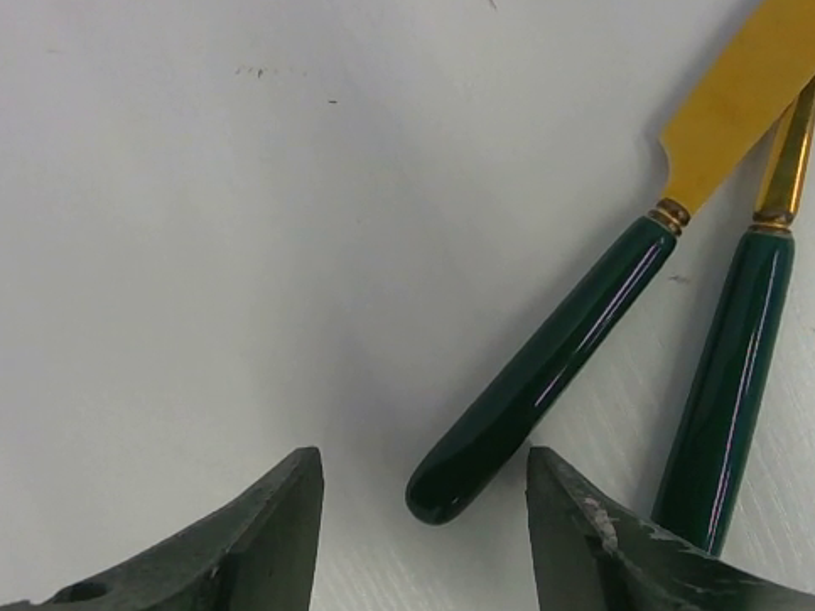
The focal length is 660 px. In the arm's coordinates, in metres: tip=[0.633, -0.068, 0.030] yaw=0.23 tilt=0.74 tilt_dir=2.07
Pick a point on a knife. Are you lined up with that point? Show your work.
Knife: pixel (810, 12)
Where the gripper would land if it went straight down: (421, 459)
Offset right in the image ≈ 0.072 m
Offset up in the image ≈ 0.087 m
Image right, in the arm's axes = (cos(yaw), sin(yaw)) = (cos(0.23), sin(0.23)) = (0.974, 0.228)
Image up, in the arm's axes = (-sin(yaw), cos(yaw)) = (-0.228, 0.974)
Move = offset right × image right + offset up × image up = 0.072 × (0.974, 0.228) + 0.087 × (-0.228, 0.974) = (0.050, 0.101) m
New position = tip + move = (0.633, -0.068) + (0.050, 0.101) = (0.683, 0.033) m
Distance to move = √(0.050² + 0.101²) = 0.113 m
Lined up (within 0.02 m)? 0.113 ≥ 0.02, so no
